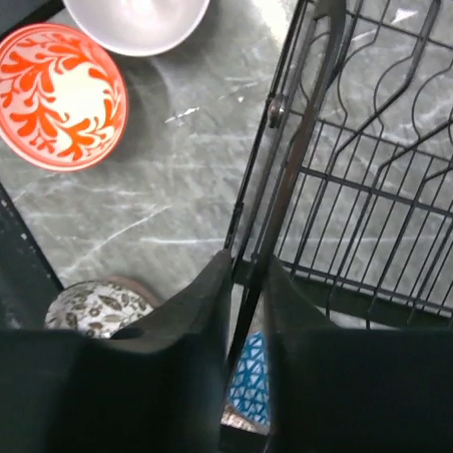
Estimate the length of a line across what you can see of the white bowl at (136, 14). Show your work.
Physical size ≈ 10.0 cm
Opposite edges: (71, 14), (203, 14)
Apparent size = 203 - 71 = 132 px
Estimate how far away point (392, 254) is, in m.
0.404
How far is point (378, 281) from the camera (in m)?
0.418
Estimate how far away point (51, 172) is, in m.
0.390
